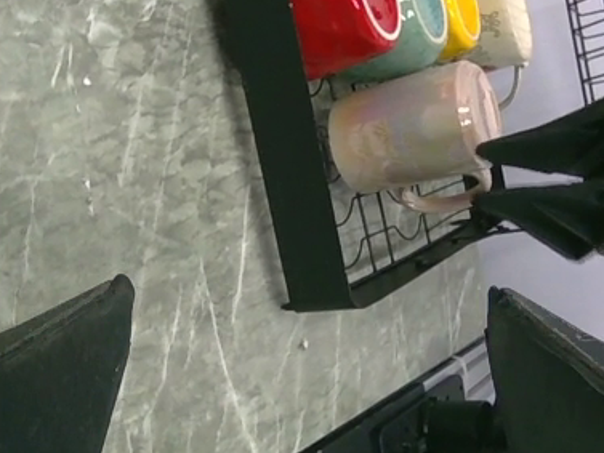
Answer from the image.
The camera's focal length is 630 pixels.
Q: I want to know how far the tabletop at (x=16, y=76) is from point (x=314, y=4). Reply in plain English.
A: The direct distance between the tabletop at (x=16, y=76) and point (x=314, y=4) works out to 0.185 m.
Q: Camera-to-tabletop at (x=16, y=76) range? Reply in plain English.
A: In camera coordinates, the tabletop at (x=16, y=76) has a depth of 0.316 m.
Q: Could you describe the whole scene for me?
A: A black rack with a wire base holds several colorful mugs on a mottled grey surface with pale streaks. Black gripper fingers are at a shiny, pale pinkish mug near the end of the row. Other dark parts of the gripper show along the lower edges of the view.
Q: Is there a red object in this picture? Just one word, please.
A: Yes
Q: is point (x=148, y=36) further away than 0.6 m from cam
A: No
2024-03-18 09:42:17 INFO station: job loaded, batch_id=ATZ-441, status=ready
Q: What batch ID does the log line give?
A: The batch ID is ATZ-441.
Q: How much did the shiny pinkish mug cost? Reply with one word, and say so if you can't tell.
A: Unknown
